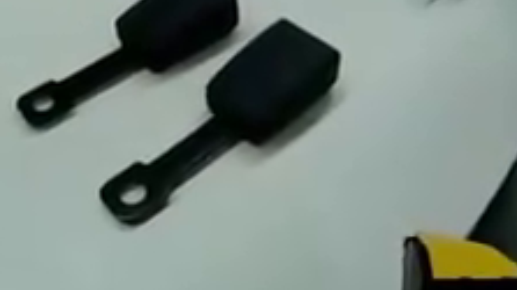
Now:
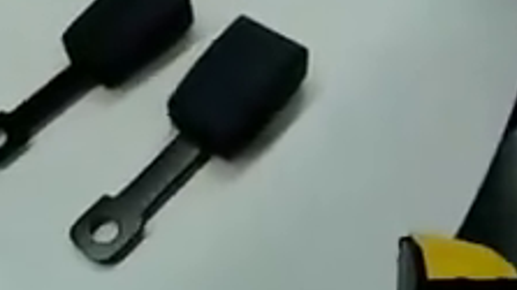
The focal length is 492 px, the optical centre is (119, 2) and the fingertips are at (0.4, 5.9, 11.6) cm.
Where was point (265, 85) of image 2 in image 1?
[298, 82]
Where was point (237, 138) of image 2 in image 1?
[267, 125]
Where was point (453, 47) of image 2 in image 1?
[478, 72]
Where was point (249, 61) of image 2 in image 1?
[284, 59]
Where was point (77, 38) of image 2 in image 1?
[129, 24]
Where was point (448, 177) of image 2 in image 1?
[463, 182]
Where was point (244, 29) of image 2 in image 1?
[283, 30]
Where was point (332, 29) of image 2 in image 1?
[367, 45]
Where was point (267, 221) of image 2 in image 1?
[286, 202]
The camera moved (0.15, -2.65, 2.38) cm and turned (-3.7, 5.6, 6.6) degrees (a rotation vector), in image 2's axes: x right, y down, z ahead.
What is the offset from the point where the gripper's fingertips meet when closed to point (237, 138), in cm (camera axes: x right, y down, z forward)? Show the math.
In image 1: (267, 125)
Lens distortion: large, but it has little effect on this depth
Without the rotation = (267, 125) rotated by (3.7, -5.6, -6.6) degrees = (225, 75)
Shift in y = 75 - 138 = -63 px
Pixels from centre = 75 - 2 = 73 px
Depth = (focal length * move down - pixels from centre * move ahead) / shift = (492 * (-2.65) - 73 * 2.38) / (-63) = (-1303.8 - 173.74) / (-63) = -1477.54 / (-63) = 23.5 cm
Right of the camera: about 5.8 cm
Down from the camera: about 6.8 cm
Offset = (right, down, depth) - fingertips = (5.8, 6.8, 23.5) - (0.4, 5.9, 11.6) = (5.4, 0.9, 11.9) cm
Between the fingers? no
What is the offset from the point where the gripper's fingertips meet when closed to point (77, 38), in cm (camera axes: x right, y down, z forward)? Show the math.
In image 1: (129, 24)
Lens distortion: small
Without the rotation = (129, 24) rotated by (3.7, -5.6, -6.6) degrees = (82, -6)
Shift in y = -6 - 38 = -44 px
Pixels from centre = -6 - 2 = -8 px
Depth = (focal length * move down - pixels from centre * move ahead) / shift = (492 * (-2.65) - (-8) * 2.38) / (-44) = (-1303.8 - (-19.04)) / (-44) = -1284.76 / (-44) = 29.2 cm
Right of the camera = (x - centre x) * depth / focal length = (77 - 119) * 29.2 / 492 = -2.5 cm
Down from the camera = (y - centre y) * depth / focal length = (38 - 2) * 29.2 / 492 = 2.1 cm
Offset = (right, down, depth) - fingertips = (-2.5, 2.1, 29.2) - (0.4, 5.9, 11.6) = (-2.9, -3.8, 17.6) cm
Between the fingers? no
